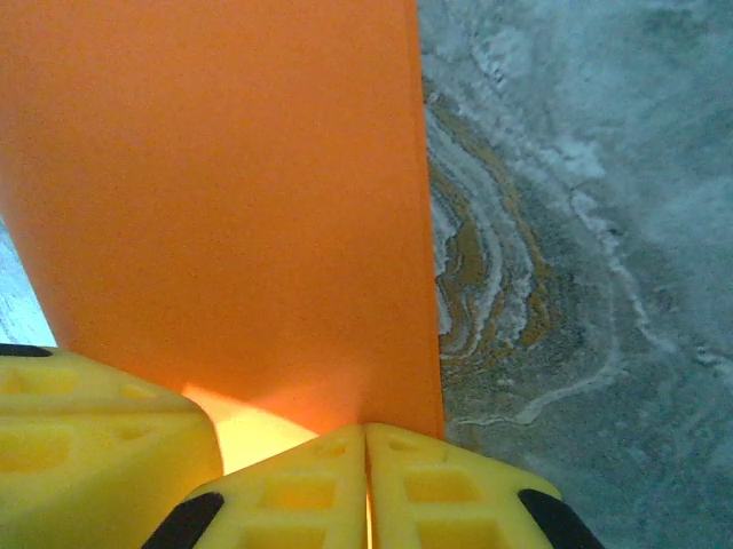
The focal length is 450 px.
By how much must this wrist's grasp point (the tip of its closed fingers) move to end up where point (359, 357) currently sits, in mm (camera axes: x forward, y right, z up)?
(-10, -3, 20)

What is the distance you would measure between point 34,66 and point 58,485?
0.292ft

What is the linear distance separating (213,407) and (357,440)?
0.156 ft

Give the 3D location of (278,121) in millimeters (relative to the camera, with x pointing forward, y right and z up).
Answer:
(73, -15, 25)

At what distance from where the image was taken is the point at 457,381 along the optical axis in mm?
75

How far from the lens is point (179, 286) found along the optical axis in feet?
0.33

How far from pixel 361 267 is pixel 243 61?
0.04m

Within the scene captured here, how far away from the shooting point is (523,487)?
0.06 m

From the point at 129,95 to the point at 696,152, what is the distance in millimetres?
92

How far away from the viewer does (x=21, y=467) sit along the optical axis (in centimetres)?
6.2

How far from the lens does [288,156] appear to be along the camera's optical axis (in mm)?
74

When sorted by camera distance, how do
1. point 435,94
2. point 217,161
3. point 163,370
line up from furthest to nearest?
point 163,370, point 217,161, point 435,94

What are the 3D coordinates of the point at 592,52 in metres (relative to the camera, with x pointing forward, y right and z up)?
(0.049, 0.025, 0.024)

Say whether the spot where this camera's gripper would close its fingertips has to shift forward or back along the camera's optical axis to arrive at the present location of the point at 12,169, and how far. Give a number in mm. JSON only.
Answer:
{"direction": "forward", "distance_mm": 20}

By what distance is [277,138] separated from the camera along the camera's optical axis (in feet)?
0.24

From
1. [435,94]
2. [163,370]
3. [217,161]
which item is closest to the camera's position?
[435,94]

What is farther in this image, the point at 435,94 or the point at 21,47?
the point at 21,47

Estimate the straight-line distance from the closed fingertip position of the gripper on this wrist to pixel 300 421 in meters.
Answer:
0.02

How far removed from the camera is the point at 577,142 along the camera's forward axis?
0.05 m

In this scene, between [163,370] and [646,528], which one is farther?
[163,370]

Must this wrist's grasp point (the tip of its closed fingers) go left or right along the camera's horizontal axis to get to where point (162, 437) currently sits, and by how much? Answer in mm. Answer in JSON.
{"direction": "left", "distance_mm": 33}

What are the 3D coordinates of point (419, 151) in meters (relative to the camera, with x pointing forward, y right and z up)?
(0.064, 0.007, 0.018)

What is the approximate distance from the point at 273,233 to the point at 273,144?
0.02 meters

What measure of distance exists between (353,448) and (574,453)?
36 millimetres

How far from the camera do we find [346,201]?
72 mm

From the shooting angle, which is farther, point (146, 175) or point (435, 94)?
point (146, 175)

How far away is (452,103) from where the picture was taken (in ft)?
0.19
